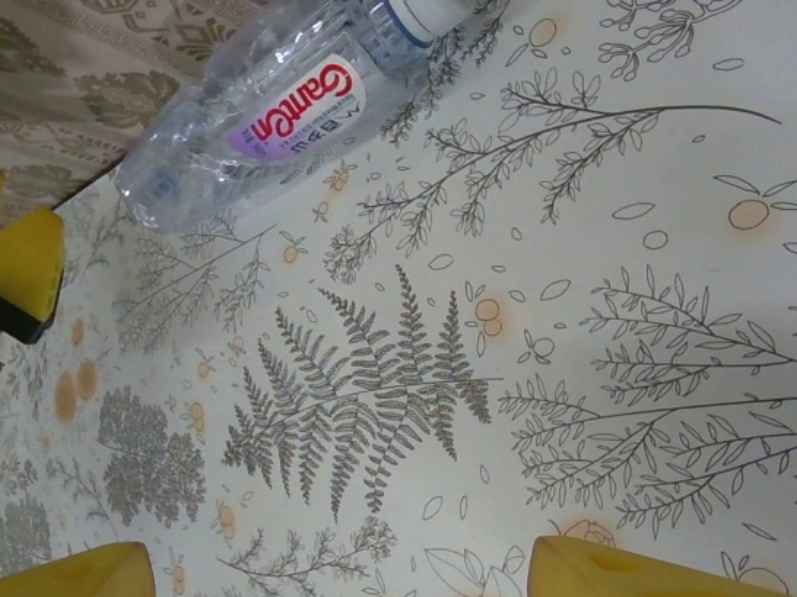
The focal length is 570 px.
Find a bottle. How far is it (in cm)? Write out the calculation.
Pixel: (308, 79)
Opposite edges: (243, 28), (333, 145)
Size in the image = sqrt((333 - 243)^2 + (145 - 28)^2) = 148 px
Real size ≈ 5.5 cm
Distance = focal length * real size / size in the image = 570 * 5.5 / 148 = 21.2 cm
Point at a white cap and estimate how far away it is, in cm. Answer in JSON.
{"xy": [425, 21], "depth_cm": 18.9}
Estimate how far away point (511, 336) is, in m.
0.195
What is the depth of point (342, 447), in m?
0.246
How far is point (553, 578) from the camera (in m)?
0.084
